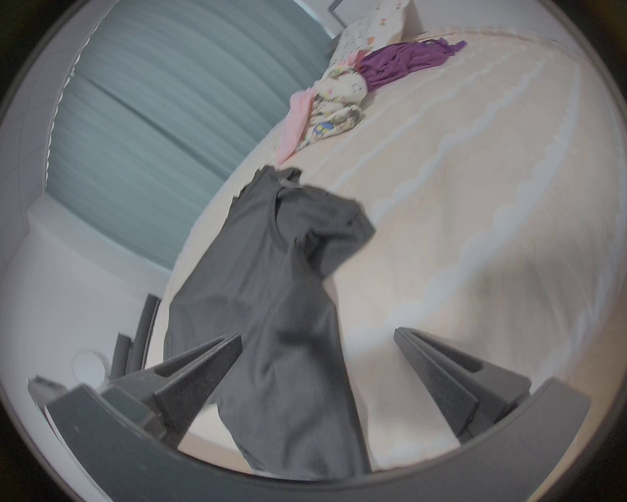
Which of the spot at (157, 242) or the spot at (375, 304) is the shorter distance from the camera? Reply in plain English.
The closer one is the spot at (375, 304).
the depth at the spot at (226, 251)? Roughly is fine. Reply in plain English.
That's 31 centimeters.
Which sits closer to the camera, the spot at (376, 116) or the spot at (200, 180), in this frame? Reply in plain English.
The closer one is the spot at (376, 116).
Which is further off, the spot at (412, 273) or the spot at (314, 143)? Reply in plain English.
That's the spot at (314, 143).
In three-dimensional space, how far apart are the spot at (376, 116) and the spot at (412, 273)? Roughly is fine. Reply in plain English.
About 25 centimeters.
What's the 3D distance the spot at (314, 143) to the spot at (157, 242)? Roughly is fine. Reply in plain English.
Around 245 centimeters.
